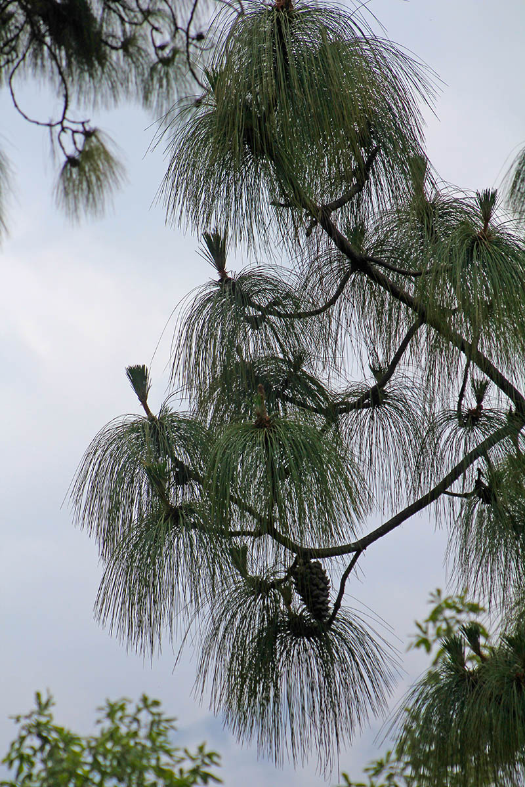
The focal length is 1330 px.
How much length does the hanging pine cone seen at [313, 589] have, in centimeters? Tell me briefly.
It measures roughly 12 cm.
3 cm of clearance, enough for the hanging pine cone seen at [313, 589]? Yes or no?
No
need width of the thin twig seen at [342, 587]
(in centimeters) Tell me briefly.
Best guess: 1 cm.
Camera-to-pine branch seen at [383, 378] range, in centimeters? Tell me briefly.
It's about 282 cm away.
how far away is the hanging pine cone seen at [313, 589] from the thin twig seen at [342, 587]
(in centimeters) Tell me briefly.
I'd say 6 cm.
